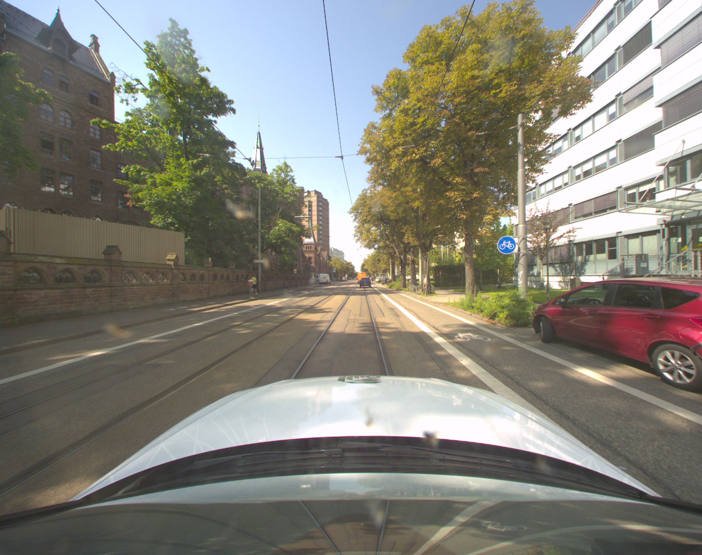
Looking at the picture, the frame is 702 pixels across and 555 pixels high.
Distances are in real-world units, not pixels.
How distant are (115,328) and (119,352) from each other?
4.18m

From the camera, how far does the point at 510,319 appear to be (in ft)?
26.7

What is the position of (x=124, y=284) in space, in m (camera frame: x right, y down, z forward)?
(-10.44, 0.36, 11.85)

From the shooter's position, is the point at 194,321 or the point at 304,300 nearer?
the point at 194,321

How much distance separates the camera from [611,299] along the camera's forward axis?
462 centimetres

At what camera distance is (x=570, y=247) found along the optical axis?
71.6ft

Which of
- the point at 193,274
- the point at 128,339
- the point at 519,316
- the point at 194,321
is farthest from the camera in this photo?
the point at 193,274

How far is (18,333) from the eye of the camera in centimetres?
735

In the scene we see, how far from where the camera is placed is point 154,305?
13.4 metres

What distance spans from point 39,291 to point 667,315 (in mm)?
15773

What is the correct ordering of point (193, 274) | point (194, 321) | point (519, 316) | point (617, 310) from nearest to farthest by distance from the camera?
1. point (617, 310)
2. point (519, 316)
3. point (194, 321)
4. point (193, 274)

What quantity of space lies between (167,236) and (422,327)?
17362 mm

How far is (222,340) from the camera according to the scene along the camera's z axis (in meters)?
6.55

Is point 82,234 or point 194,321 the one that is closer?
point 194,321

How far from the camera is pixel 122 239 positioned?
14.9m

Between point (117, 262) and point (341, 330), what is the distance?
10845 millimetres

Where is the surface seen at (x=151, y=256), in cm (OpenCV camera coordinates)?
(-1263, -116, 1622)

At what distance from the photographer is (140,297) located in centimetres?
1258

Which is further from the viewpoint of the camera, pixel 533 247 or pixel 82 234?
pixel 533 247

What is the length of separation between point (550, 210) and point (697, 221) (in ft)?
24.3

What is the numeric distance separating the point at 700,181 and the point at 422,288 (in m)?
15.5

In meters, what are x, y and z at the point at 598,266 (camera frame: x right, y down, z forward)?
(17.93, -0.68, 19.45)

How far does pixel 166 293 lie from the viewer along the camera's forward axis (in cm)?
1424
